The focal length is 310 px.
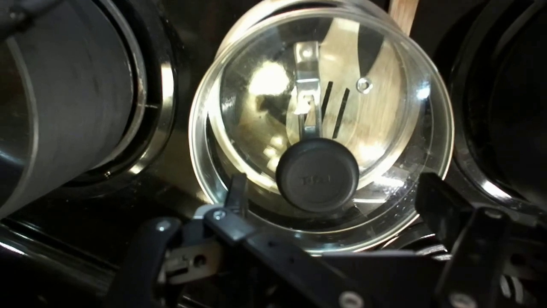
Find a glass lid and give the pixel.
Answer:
(256,124)

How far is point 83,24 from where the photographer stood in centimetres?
20.7

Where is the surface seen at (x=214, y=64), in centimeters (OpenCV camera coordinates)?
(-4.5, -6.6, 22.9)

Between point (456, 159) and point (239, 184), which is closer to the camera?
point (239, 184)

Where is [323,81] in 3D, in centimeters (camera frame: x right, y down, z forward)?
(4.0, -6.1, 26.1)

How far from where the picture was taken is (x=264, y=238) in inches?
3.69

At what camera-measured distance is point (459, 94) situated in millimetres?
267

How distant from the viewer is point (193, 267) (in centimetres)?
11.5

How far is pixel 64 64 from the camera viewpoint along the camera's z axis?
0.594 ft

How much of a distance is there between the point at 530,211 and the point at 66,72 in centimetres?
39.2

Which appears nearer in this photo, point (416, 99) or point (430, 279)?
point (430, 279)

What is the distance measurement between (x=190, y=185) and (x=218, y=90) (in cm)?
10.0

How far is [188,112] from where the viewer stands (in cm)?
28.5

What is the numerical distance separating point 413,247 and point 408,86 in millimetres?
160

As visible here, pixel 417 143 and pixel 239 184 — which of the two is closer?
pixel 239 184

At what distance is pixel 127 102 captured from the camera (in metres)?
0.256

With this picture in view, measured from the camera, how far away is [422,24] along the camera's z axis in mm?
252

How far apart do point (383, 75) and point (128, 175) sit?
249 mm
